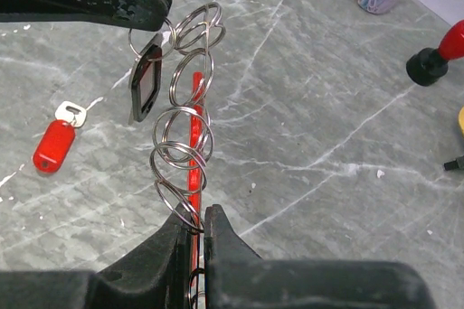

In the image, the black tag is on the left.
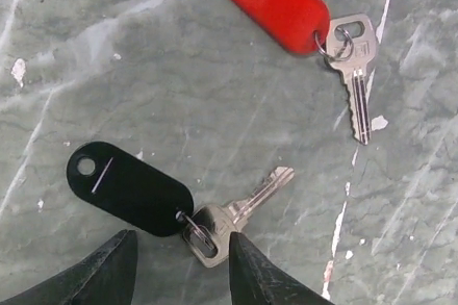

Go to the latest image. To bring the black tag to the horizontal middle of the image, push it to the right.
